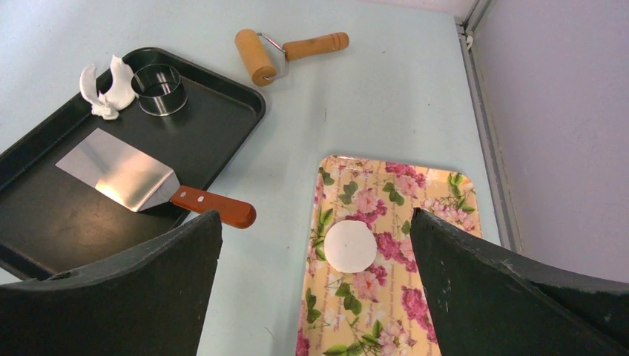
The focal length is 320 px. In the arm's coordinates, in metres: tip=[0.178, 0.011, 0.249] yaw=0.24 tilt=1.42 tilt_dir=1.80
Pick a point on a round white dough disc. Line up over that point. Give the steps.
Round white dough disc: pixel (350, 248)
Where the gripper would land: (298, 304)
Error right in the image ≈ 0.061 m
Error up in the image ≈ 0.062 m
Image right, in the arm's axes = (cos(yaw), sin(yaw)) = (cos(0.24), sin(0.24)) = (0.971, 0.238)
Image up, in the arm's axes = (-sin(yaw), cos(yaw)) = (-0.238, 0.971)
Move = error right × image right + error up × image up = 0.061 × (0.971, 0.238) + 0.062 × (-0.238, 0.971) = (0.044, 0.075) m
Goal = tip + move = (0.178, 0.011) + (0.044, 0.075) = (0.222, 0.086) m
Distance to move = √(0.044² + 0.075²) = 0.087 m
Lined up before the move (within 0.02 m)? 0.087 ≥ 0.02, so no
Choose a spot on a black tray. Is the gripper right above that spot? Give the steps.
Black tray: pixel (66, 228)
Where the gripper would land: (298, 304)
Error right in the image ≈ -0.278 m
Error up in the image ≈ 0.079 m
Image right, in the arm's axes = (cos(yaw), sin(yaw)) = (cos(0.24), sin(0.24)) = (0.971, 0.238)
Image up, in the arm's axes = (-sin(yaw), cos(yaw)) = (-0.238, 0.971)
Move = error right × image right + error up × image up = -0.278 × (0.971, 0.238) + 0.079 × (-0.238, 0.971) = (-0.289, 0.011) m
Goal = tip + move = (0.178, 0.011) + (-0.289, 0.011) = (-0.111, 0.022) m
Distance to move = √((-0.289)² + 0.011²) = 0.289 m
Lined up (within 0.02 m)? 0.289 ≥ 0.02, so no
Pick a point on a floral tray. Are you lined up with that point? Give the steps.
Floral tray: pixel (363, 317)
Where the gripper would land: (298, 304)
Error right in the image ≈ 0.073 m
Error up in the image ≈ -0.014 m
Image right, in the arm's axes = (cos(yaw), sin(yaw)) = (cos(0.24), sin(0.24)) = (0.971, 0.238)
Image up, in the arm's axes = (-sin(yaw), cos(yaw)) = (-0.238, 0.971)
Move = error right × image right + error up × image up = 0.073 × (0.971, 0.238) + (-0.014) × (-0.238, 0.971) = (0.074, 0.004) m
Goal = tip + move = (0.178, 0.011) + (0.074, 0.004) = (0.252, 0.015) m
Distance to move = √(0.074² + 0.004²) = 0.074 m
Lined up (within 0.02 m)? 0.074 ≥ 0.02, so no
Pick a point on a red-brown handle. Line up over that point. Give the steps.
Red-brown handle: pixel (195, 199)
Where the gripper would land: (298, 304)
Error right in the image ≈ -0.114 m
Error up in the image ≈ 0.093 m
Image right, in the arm's axes = (cos(yaw), sin(yaw)) = (cos(0.24), sin(0.24)) = (0.971, 0.238)
Image up, in the arm's axes = (-sin(yaw), cos(yaw)) = (-0.238, 0.971)
Move = error right × image right + error up × image up = -0.114 × (0.971, 0.238) + 0.093 × (-0.238, 0.971) = (-0.133, 0.063) m
Goal = tip + move = (0.178, 0.011) + (-0.133, 0.063) = (0.045, 0.074) m
Distance to move = √((-0.133)² + 0.063²) = 0.147 m
Lined up before the move (within 0.02 m)? 0.147 ≥ 0.02, so no
